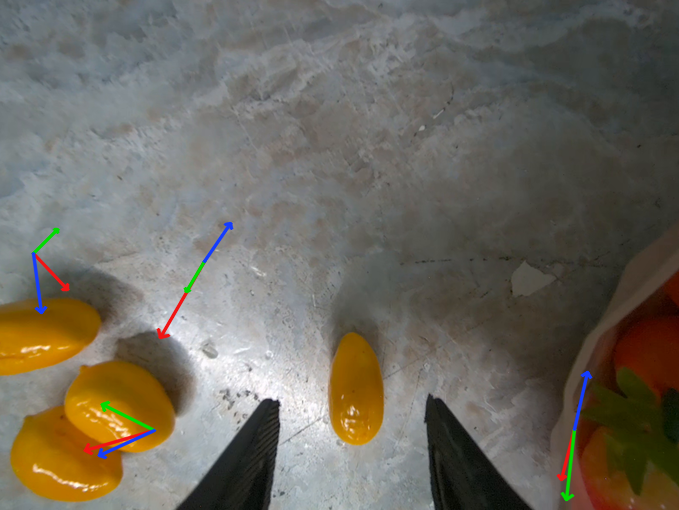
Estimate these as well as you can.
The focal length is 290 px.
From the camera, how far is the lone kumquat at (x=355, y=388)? 107 millimetres
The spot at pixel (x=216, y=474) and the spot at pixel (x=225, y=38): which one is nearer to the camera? The spot at pixel (x=216, y=474)
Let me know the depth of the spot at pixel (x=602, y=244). 126 millimetres
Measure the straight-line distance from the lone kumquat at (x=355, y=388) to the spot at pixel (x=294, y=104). 104 millimetres
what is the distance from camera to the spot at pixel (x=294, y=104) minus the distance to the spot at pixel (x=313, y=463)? -23 millimetres
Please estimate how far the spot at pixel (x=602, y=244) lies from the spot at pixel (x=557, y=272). 24 millimetres
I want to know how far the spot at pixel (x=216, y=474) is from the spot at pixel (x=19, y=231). 120 millimetres
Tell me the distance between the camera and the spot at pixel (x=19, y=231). 113 millimetres
